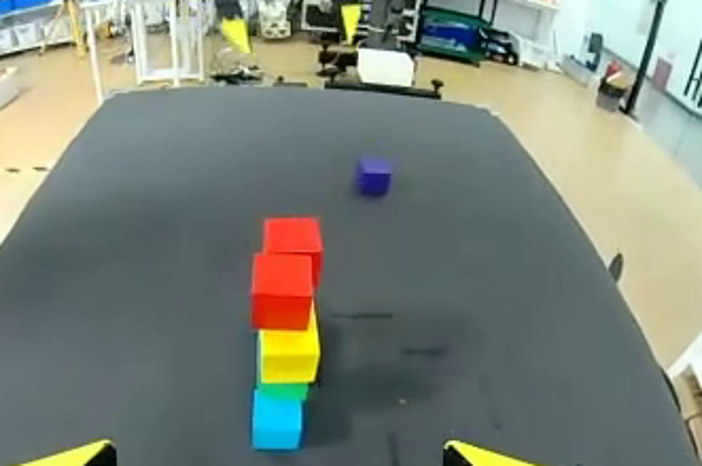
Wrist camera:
The purple cube at (374, 170) is the target; the vertical direction the yellow cube at (289, 354) needs to travel in the image is up.
the yellow cube at (289, 354) is the destination; in depth from the camera, the purple cube at (374, 170) goes closer
The purple cube at (374, 170) is the target; the vertical direction the red cube at (278, 287) needs to travel in the image is up.
toward the purple cube at (374, 170), the camera-relative depth direction for the red cube at (278, 287): farther
